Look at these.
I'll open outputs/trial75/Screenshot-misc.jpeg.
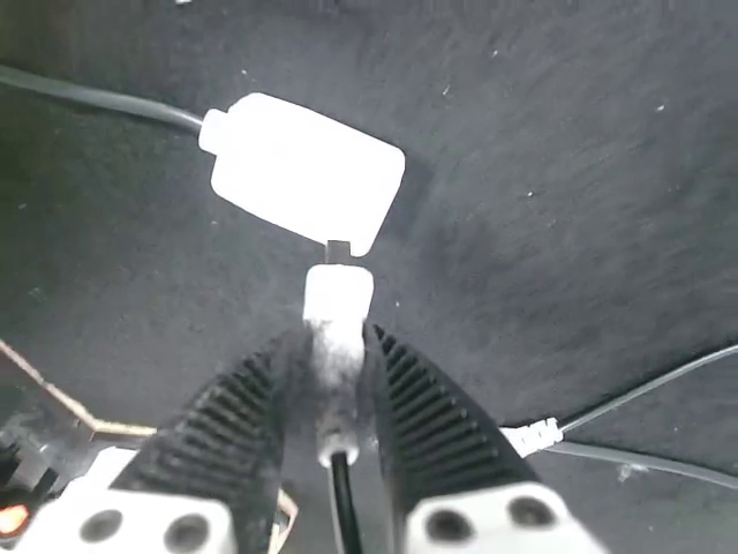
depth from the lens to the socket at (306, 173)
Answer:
0.141 m
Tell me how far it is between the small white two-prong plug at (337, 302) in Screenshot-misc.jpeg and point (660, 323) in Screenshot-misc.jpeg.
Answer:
0.119 m
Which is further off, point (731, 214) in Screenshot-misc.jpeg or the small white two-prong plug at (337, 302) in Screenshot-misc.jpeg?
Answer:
point (731, 214) in Screenshot-misc.jpeg
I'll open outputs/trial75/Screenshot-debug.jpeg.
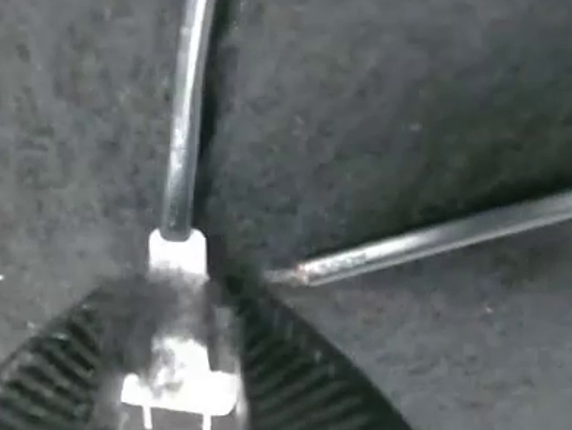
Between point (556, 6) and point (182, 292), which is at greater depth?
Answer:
point (182, 292)
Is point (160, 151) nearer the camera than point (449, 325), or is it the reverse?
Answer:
point (160, 151)
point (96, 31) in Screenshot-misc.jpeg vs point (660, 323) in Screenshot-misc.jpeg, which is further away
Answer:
point (660, 323) in Screenshot-misc.jpeg
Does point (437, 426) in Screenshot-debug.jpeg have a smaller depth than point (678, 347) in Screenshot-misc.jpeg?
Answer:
yes
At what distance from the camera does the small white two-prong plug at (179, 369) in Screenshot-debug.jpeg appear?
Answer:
0.121 m
